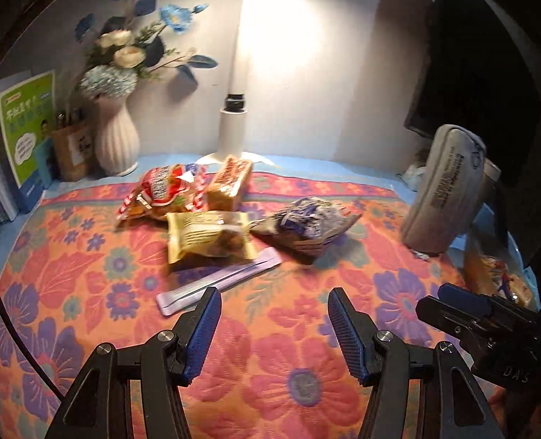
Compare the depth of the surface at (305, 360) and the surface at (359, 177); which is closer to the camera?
surface at (305, 360)
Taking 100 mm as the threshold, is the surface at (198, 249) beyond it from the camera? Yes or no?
yes
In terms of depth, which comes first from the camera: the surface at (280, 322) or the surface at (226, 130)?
surface at (280, 322)
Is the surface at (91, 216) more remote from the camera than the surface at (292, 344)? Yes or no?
yes
